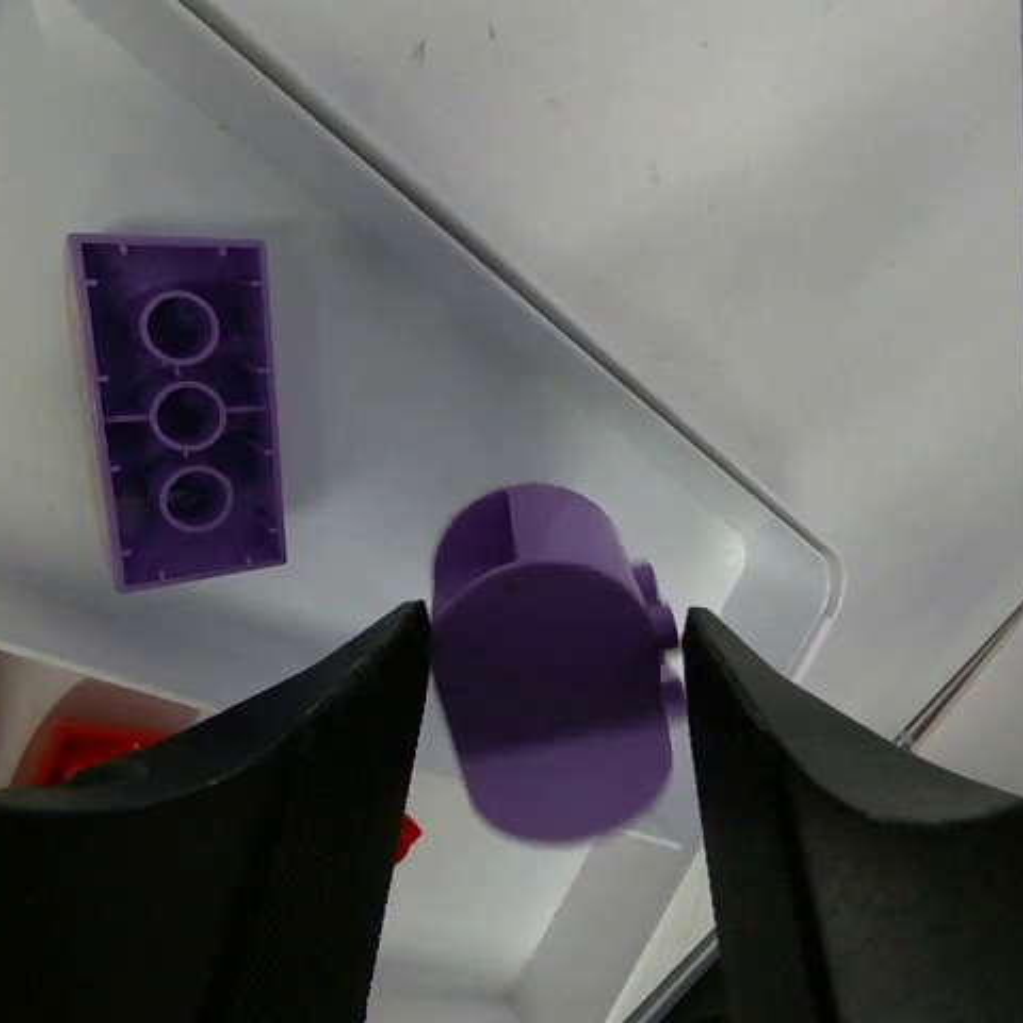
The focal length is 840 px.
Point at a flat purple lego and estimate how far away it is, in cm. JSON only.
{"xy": [180, 403], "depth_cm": 14.7}
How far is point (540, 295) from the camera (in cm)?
18.0
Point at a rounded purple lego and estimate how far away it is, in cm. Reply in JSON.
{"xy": [544, 683], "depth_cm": 13.7}
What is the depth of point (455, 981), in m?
0.26
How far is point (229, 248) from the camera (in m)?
0.14
